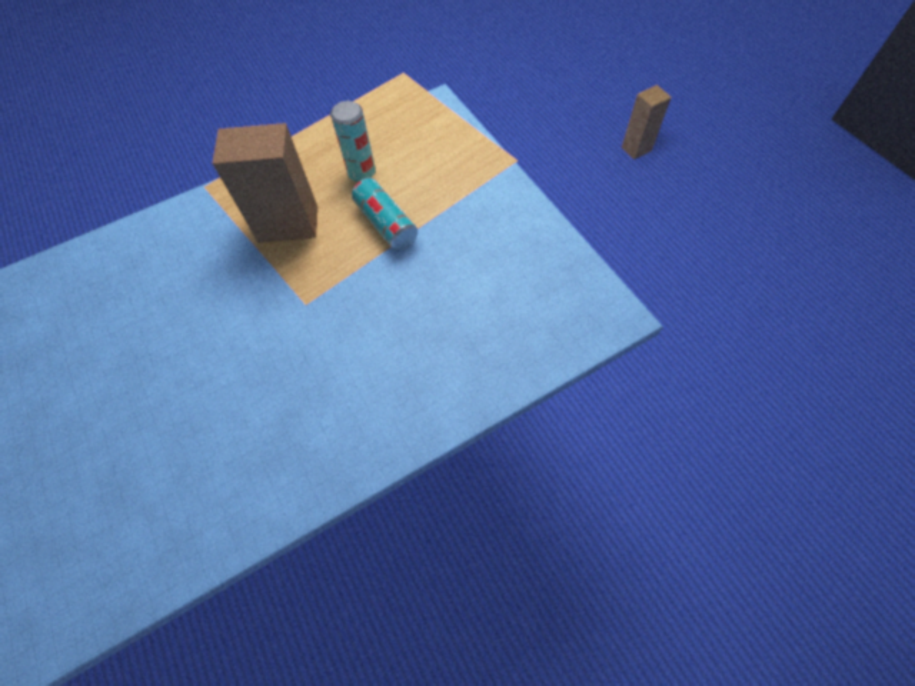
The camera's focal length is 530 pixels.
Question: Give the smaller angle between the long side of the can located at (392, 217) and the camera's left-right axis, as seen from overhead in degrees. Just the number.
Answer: 54

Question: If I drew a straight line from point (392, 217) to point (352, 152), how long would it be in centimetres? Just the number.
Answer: 14.8

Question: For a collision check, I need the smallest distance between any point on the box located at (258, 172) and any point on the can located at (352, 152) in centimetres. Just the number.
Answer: 7.9

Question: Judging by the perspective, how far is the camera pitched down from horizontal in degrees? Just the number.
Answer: 62

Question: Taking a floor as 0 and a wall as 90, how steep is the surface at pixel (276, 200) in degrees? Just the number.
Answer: 90

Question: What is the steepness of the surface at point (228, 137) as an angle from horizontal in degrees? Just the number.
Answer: 0

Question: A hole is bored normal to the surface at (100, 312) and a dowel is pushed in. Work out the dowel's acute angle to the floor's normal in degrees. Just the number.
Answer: 0

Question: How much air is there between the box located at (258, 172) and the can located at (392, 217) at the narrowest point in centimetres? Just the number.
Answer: 6.5

